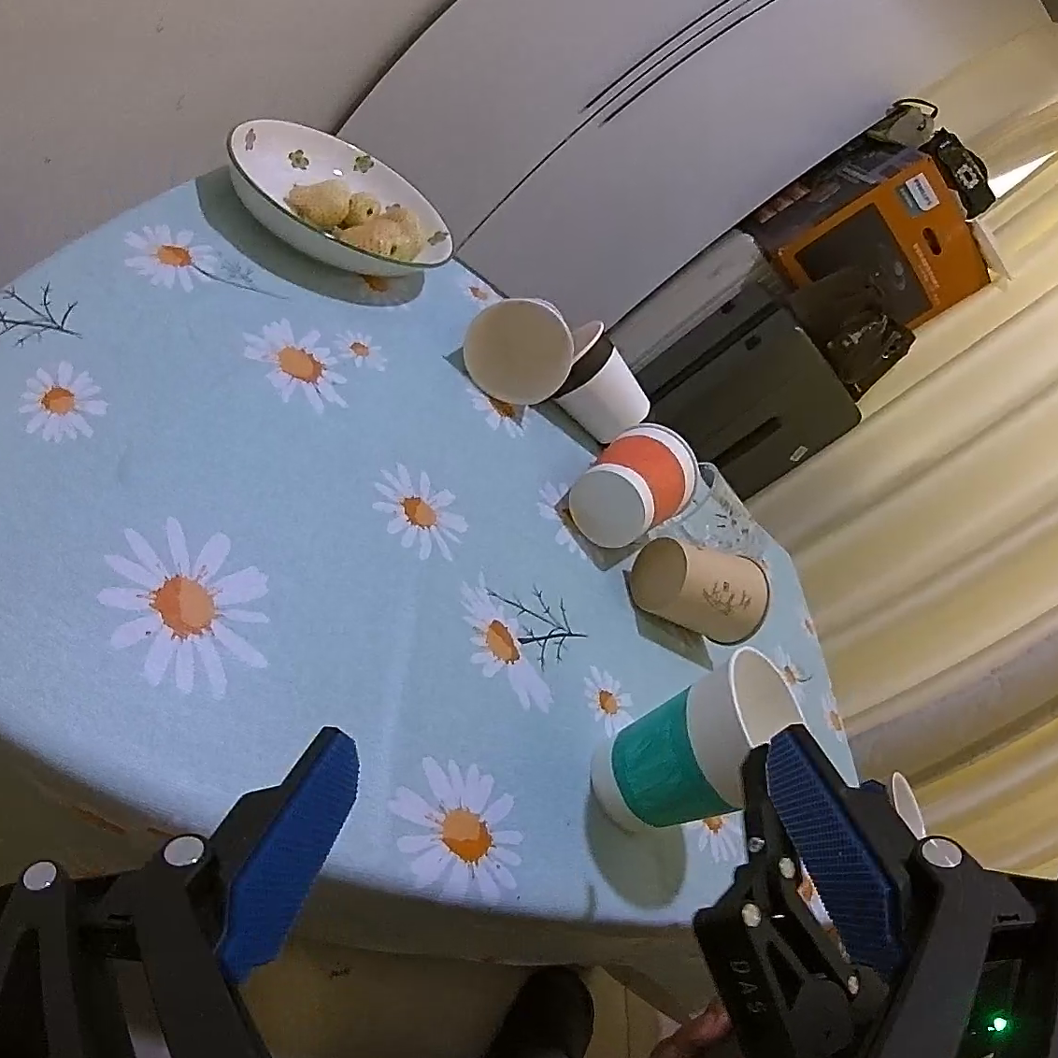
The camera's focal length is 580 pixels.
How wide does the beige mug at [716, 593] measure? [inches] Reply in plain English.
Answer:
Side to side, the width of the beige mug at [716, 593] is about 2.2 inches.
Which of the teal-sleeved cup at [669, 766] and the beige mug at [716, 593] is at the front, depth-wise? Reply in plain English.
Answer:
The nearer to the camera, of the teal-sleeved cup at [669, 766] and the beige mug at [716, 593], is the teal-sleeved cup.
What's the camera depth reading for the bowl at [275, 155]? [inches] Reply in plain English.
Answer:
The range from the camera to the bowl at [275, 155] is 12.6 inches.
